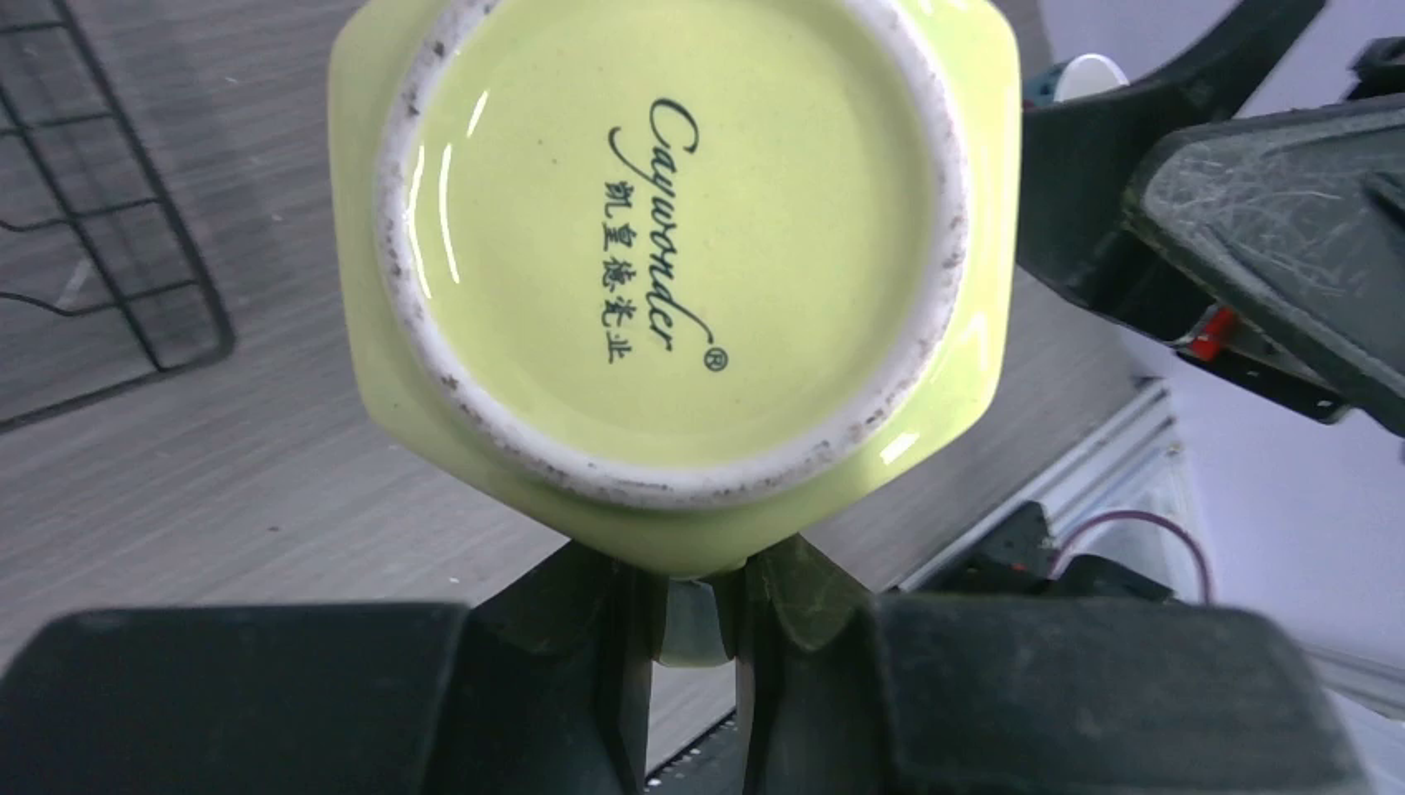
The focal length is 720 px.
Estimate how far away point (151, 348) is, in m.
0.316
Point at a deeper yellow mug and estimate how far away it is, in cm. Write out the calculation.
Location: (675, 191)
Opposite edges: (343, 288), (1008, 288)
Apparent span = 1008 − 343 = 665 px
True span ≈ 7.6 cm
Distance = focal length × true span ÷ apparent span = 720 × 7.6 ÷ 665 = 8.2 cm
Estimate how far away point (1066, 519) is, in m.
0.628
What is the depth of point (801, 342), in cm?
7.9
